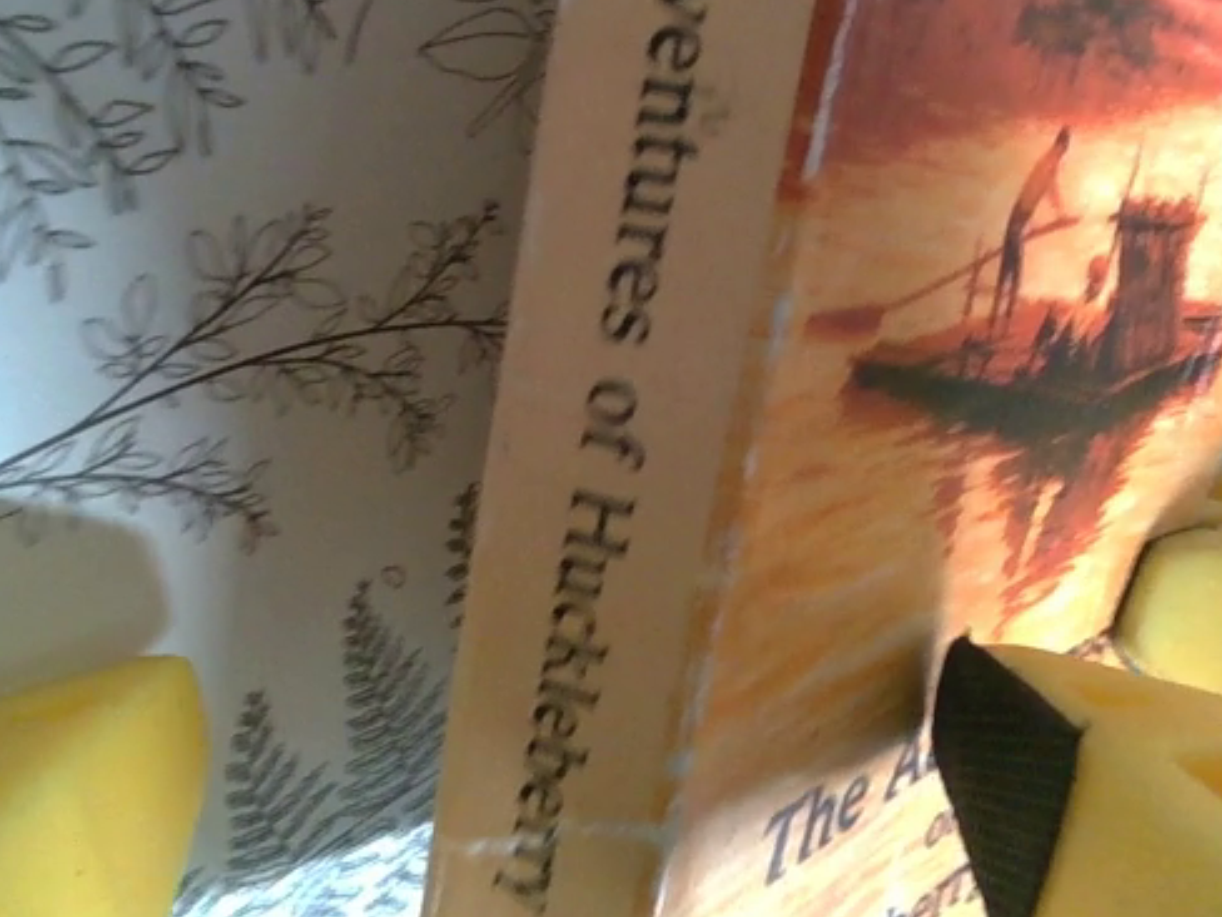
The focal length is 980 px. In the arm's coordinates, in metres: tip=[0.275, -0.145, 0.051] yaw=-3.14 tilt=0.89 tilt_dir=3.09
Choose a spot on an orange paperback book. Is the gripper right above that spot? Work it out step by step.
Orange paperback book: at (950, 71)
Going straight down, the gripper lands at: (580, 694)
Gap right in the image ~ 0.013 m
Gap up in the image ~ 0.059 m
Image right, in the arm's axes = (cos(yaw), sin(yaw)) = (cos(-3.14), sin(-3.14)) = (-1.000, -0.002)
Image up, in the arm's axes = (-sin(yaw), cos(yaw)) = (0.002, -1.000)
Move = gap right * image right + gap up * image up = 0.013 * (-1.000, -0.002) + 0.059 * (0.002, -1.000) = (-0.013, -0.059) m
Target = tip + move = (0.275, -0.145) + (-0.013, -0.059) = (0.262, -0.204) m
Distance to move = sqrt((-0.013)**2 + (-0.059)**2) = 0.060 m
Lined up (within 0.02 m)? 0.060 >= 0.02, so no
